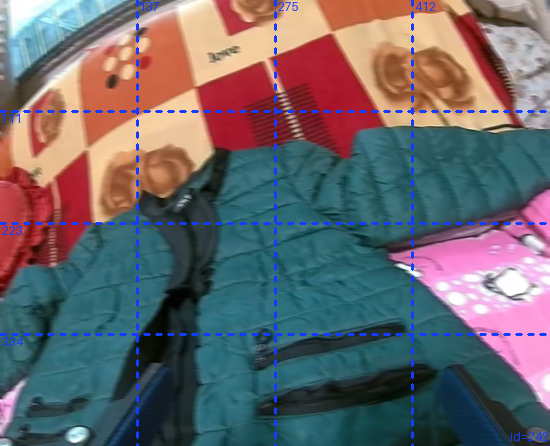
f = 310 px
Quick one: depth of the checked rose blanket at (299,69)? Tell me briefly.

Somewhere near 49.2cm.

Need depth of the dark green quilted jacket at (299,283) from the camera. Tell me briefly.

Somewhere near 29.4cm.

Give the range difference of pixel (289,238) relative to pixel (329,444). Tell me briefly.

My estimate is 23.7cm.

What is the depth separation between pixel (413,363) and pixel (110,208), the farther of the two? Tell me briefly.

35.5cm farther.

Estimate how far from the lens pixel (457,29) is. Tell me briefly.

Depth: 44.1cm.

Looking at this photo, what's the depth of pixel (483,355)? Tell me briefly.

Estimated at 15.3cm.

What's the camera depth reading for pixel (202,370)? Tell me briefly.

Roughly 20.8cm from the viewpoint.

